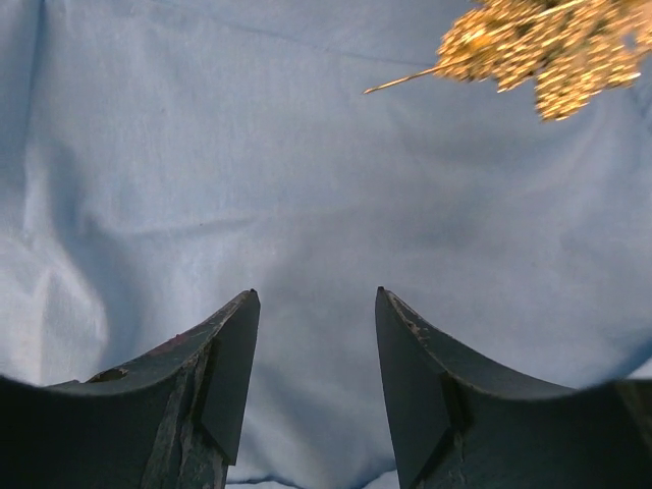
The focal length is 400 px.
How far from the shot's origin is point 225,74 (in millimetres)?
153

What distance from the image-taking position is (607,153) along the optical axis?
6.51 inches

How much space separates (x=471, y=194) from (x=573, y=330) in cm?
7.6

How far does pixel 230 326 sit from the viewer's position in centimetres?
10.9

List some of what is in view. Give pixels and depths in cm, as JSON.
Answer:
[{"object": "brooch", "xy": [541, 47], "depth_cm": 6.9}]

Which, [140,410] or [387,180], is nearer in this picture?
[140,410]

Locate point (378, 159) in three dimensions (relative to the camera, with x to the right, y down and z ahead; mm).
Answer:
(21, -35, 160)

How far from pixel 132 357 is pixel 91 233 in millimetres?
50

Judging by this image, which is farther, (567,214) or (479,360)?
(567,214)

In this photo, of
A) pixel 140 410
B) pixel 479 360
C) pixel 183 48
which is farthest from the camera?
pixel 183 48

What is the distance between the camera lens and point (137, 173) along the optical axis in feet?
0.50

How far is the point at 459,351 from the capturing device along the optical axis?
3.62 inches

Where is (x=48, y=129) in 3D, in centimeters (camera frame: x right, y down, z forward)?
(-10.5, -4.5, 14.9)

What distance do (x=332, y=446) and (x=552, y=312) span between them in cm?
11.1

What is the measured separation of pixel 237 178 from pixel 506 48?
0.356 ft

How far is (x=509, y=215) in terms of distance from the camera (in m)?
0.17

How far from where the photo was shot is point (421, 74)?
157mm

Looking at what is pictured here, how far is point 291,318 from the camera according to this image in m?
0.16
